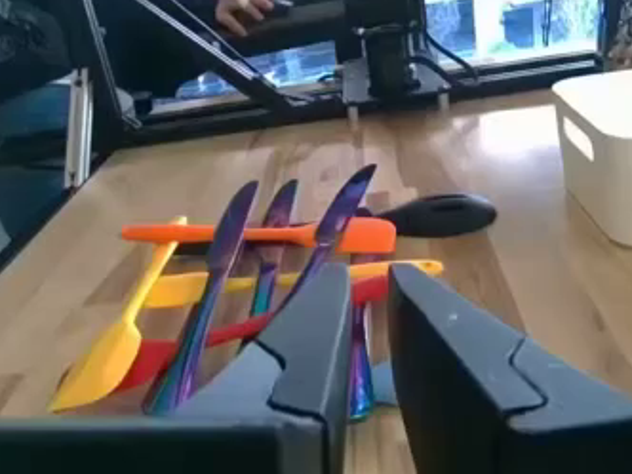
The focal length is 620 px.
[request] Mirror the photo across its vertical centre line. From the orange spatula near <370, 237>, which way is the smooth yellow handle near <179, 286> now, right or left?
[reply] right
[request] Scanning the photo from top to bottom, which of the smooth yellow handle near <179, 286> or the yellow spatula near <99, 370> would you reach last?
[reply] the yellow spatula
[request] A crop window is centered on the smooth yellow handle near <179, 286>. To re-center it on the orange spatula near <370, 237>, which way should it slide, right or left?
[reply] right
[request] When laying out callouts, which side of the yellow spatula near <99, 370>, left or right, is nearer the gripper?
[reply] right
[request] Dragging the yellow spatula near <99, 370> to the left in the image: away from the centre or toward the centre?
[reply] away from the centre
